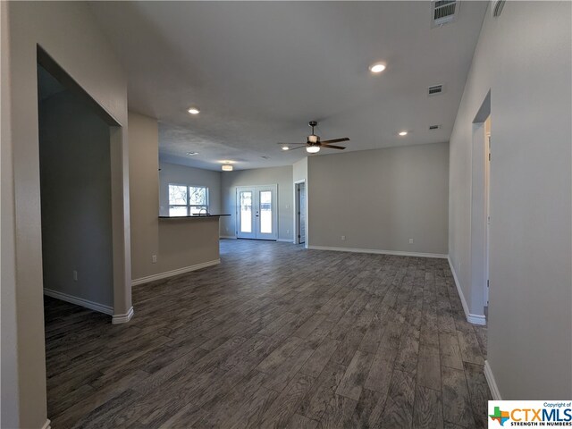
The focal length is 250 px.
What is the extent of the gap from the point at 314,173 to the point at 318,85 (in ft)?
13.9

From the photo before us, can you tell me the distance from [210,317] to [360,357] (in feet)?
5.37

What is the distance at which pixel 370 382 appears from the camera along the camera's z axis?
67.4 inches

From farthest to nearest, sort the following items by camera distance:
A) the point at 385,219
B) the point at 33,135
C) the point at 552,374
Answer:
the point at 385,219 → the point at 33,135 → the point at 552,374

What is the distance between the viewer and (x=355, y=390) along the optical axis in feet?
5.36

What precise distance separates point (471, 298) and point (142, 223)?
180 inches

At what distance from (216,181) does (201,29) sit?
852 centimetres

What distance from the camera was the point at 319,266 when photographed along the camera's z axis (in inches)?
204

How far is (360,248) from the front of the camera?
22.3 ft

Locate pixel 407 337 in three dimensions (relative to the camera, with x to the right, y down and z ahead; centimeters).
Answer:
(113, 115, 231)

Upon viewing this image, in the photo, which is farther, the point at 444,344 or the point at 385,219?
the point at 385,219

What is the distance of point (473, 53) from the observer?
2441 millimetres

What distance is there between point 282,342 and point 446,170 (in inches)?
223

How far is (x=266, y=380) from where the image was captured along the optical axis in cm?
174

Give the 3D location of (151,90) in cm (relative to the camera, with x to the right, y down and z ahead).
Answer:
(-175, -161, 321)

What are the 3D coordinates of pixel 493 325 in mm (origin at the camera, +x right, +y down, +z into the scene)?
(1408, 754, 1675)

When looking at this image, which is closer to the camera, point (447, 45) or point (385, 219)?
point (447, 45)

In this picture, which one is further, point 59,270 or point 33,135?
point 59,270

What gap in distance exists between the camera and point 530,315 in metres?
1.11

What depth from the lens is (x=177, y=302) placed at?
3.22 meters

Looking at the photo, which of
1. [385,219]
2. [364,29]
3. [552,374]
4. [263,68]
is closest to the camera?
[552,374]

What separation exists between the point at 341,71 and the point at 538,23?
199 centimetres

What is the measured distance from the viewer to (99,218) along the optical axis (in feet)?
9.35
